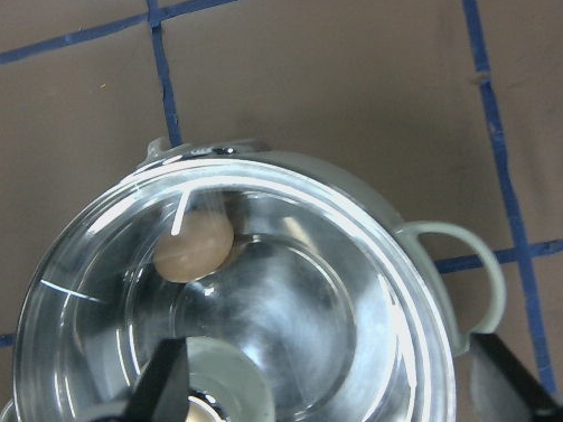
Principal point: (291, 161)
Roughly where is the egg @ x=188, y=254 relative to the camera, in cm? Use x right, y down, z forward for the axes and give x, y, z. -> (-6.8, 6.2, 34.4)
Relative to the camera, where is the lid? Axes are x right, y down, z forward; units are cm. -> (-3.2, 6.6, 36.2)
